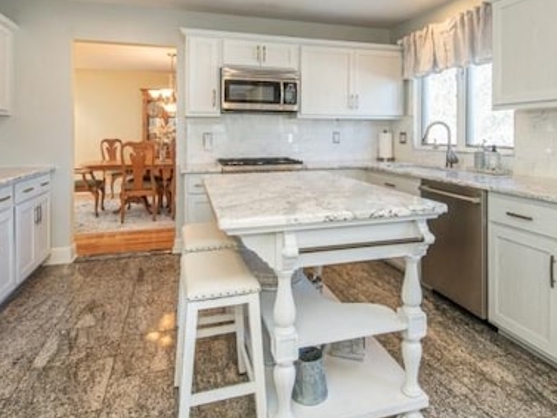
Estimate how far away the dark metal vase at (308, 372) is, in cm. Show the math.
Endpoints: (305, 347), (311, 406)
Real size: about 23.8 cm
Size in the image = sqrt((311 - 305)^2 + (406 - 347)^2) = 59 px
Focal length: about 420 px
Distance = focal length * real size / size in the image = 420 * 23.8 / 59 = 169.4 cm
